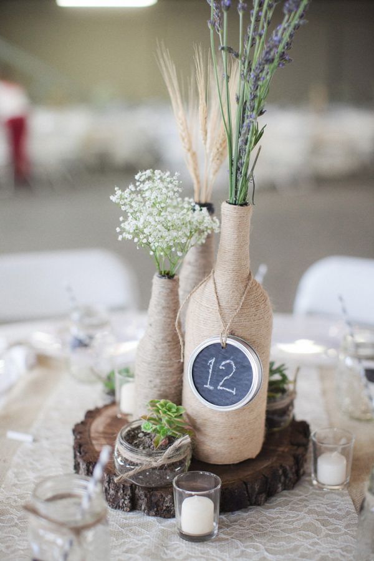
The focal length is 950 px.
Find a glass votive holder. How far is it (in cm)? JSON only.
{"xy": [197, 505], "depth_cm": 95.0}
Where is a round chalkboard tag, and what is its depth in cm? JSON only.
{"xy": [225, 373], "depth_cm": 102.2}
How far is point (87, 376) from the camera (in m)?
1.320
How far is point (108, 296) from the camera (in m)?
1.745
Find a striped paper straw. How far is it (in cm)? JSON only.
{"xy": [96, 477], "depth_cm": 84.8}
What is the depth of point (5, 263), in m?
1.705
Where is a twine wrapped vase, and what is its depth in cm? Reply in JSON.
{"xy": [246, 326], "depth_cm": 101.0}
